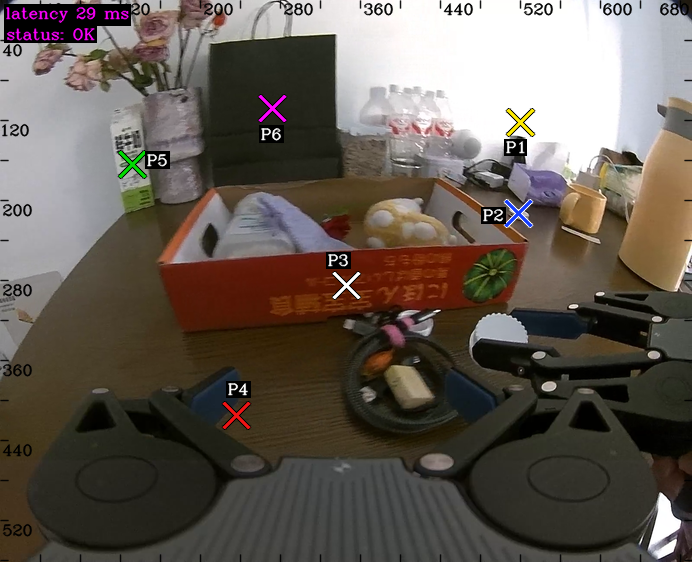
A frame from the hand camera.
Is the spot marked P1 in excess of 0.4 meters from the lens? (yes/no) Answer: Yes.
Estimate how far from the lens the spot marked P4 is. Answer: ~0.204 meters.
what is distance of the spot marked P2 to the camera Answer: ~0.536 meters.
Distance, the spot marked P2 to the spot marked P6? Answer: ~0.516 meters.
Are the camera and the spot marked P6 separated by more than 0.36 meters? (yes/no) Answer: Yes.
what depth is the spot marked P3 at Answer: ~0.264 meters.
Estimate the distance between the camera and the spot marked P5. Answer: ~0.542 meters.
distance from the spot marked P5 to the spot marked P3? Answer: ~0.591 meters.
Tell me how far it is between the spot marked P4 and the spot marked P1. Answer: ~1.015 meters.
